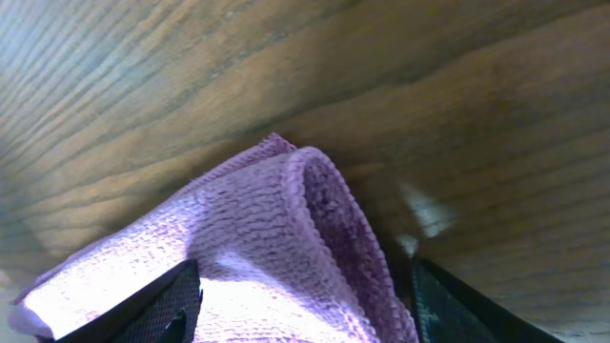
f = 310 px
Q: How far to the left or right of where the gripper is pointing is the cloth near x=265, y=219?
A: left 10 mm
Q: Which way, up or down in its own camera frame, should the end effector shift to point directly at the cloth?
[1] down
[2] up
A: 2
